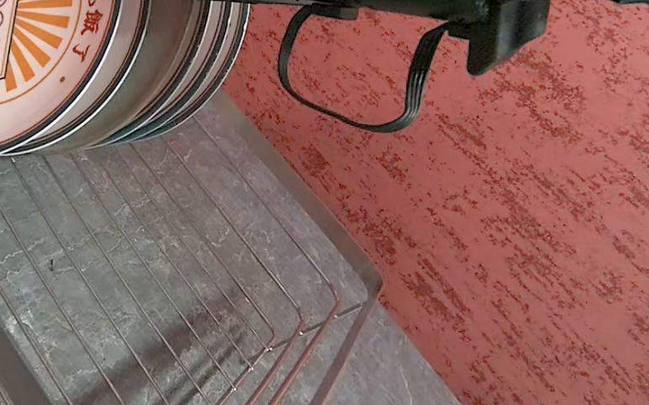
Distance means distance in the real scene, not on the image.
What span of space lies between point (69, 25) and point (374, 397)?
42.5cm

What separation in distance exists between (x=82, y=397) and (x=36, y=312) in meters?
0.051

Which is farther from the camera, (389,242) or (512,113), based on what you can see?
(389,242)

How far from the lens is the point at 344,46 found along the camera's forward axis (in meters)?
0.820

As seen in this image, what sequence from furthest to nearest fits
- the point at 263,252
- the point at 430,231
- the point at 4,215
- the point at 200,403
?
the point at 430,231 → the point at 263,252 → the point at 200,403 → the point at 4,215

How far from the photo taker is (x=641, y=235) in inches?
29.61

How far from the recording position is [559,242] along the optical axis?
0.774 metres

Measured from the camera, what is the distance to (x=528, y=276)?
30.99 inches

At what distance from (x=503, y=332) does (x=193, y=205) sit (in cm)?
43.7

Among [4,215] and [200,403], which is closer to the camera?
[4,215]

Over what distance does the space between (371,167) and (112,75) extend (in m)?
0.570

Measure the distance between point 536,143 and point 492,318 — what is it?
0.204 m

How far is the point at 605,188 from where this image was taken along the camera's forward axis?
756 millimetres

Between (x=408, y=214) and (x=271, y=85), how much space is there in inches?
9.95

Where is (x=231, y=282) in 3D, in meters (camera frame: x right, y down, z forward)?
(-0.084, 0.064, 0.499)

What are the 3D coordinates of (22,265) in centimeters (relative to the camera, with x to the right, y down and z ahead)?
(-18.0, 3.8, 31.2)

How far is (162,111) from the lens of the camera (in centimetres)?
34.5

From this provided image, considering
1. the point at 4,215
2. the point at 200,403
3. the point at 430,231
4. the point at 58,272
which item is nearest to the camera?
the point at 4,215

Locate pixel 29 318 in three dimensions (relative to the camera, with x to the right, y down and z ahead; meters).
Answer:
(-0.164, 0.063, 0.294)

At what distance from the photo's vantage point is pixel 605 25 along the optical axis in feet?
2.420

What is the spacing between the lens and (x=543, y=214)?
2.542ft

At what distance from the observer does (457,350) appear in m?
0.816

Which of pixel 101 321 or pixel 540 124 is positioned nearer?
pixel 101 321
